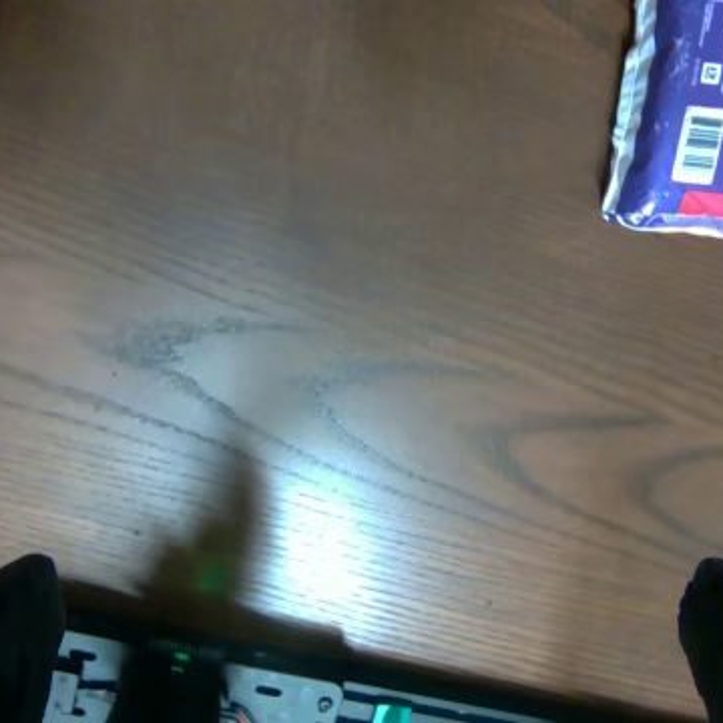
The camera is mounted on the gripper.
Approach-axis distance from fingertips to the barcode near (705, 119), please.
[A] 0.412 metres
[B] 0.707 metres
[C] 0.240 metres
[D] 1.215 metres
[C]
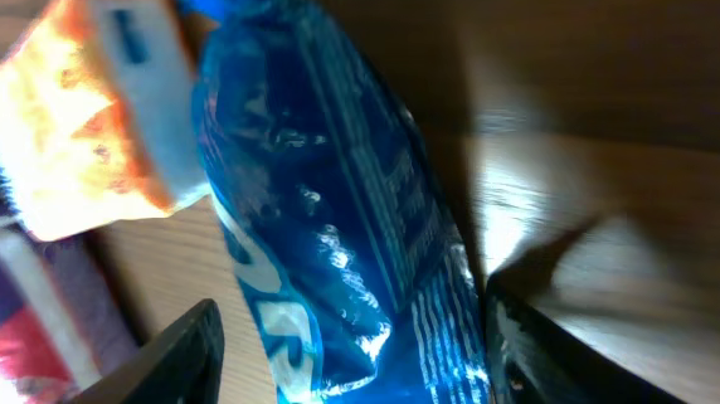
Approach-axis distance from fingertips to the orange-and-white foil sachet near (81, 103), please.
0.014 metres
